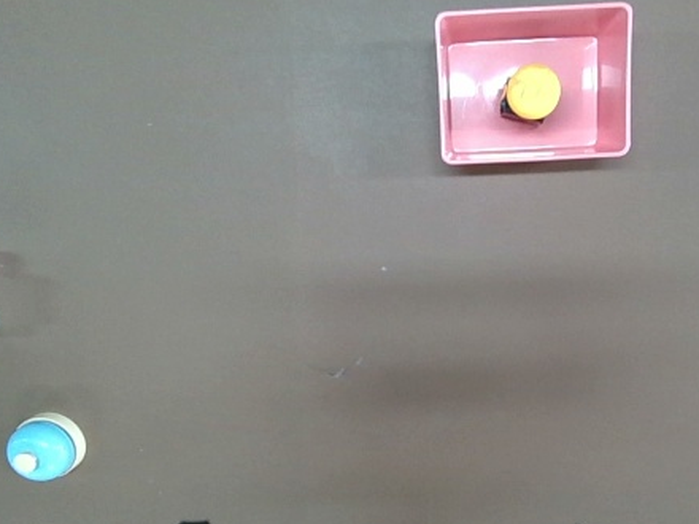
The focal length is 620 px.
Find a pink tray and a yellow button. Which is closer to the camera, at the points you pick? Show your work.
Pink tray: at (582, 38), depth ≈ 51.2 cm
Yellow button: at (532, 89), depth ≈ 44.6 cm
Depths: 44.6 < 51.2
Closer to the camera: yellow button
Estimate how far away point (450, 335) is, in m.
0.574
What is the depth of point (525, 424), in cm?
59.4
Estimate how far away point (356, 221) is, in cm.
55.0
